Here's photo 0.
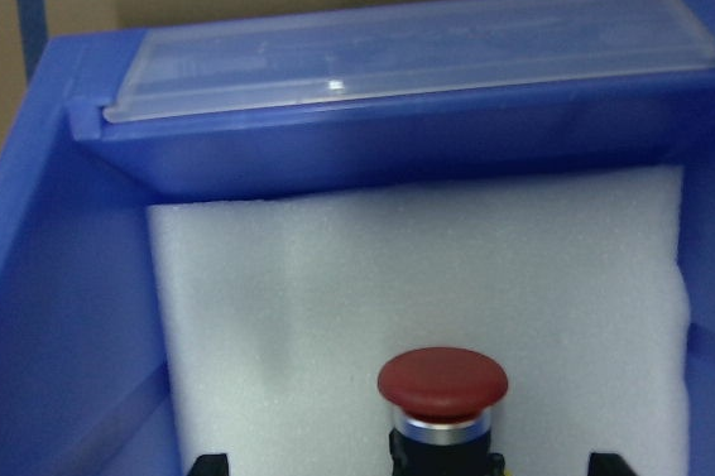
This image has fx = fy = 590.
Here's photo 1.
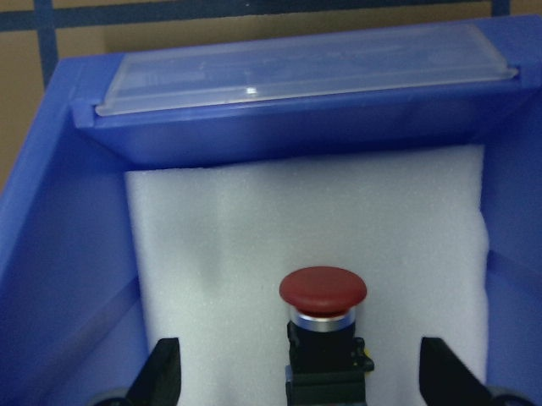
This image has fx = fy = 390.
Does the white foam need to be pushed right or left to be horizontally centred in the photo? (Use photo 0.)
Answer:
left
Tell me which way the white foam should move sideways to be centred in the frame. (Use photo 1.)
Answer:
left
